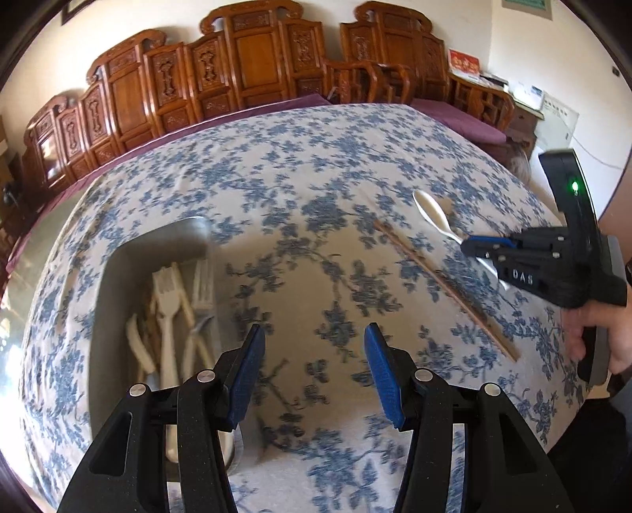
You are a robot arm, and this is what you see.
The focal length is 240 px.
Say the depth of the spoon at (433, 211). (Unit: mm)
265 mm.
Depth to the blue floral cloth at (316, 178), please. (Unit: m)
0.32 m.
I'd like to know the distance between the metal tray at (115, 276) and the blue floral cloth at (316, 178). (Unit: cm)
28 cm.
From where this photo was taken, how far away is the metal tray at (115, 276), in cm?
18 cm.
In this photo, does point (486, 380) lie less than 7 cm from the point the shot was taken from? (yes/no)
No.
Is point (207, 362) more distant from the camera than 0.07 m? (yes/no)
Yes.
